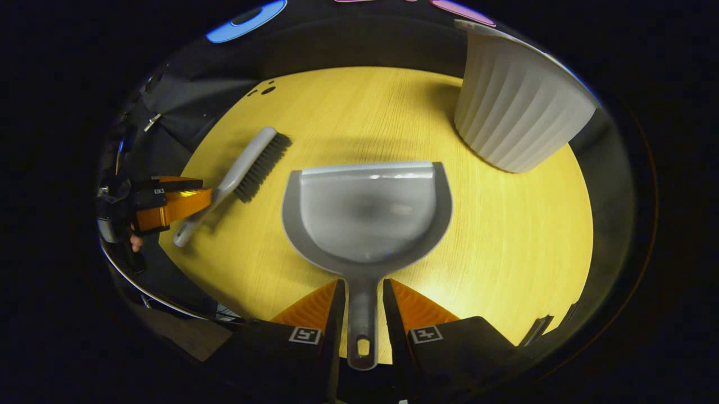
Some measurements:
Query: How far from the camera would you say pixel (363,92) is?
Result: Roughly 31.1cm from the viewpoint.
Query: How far from the camera would you say pixel (271,309) is?
Result: Roughly 17.7cm from the viewpoint.
Query: How far from the camera would you say pixel (393,114) is?
Result: Roughly 26.5cm from the viewpoint.
Query: How far from the camera would you say pixel (292,193) is?
Result: Roughly 19.5cm from the viewpoint.
Query: How far from the camera would you say pixel (234,173) is?
Result: Roughly 20.5cm from the viewpoint.
Query: How far from the camera would you say pixel (391,201) is?
Result: Roughly 19.5cm from the viewpoint.
Query: Quick one: depth of pixel (344,90)?
Result: Pixel (344,90) sits about 32.4cm away.
Query: What distance separates pixel (391,201) from pixel (344,90)?
Result: roughly 32.4cm
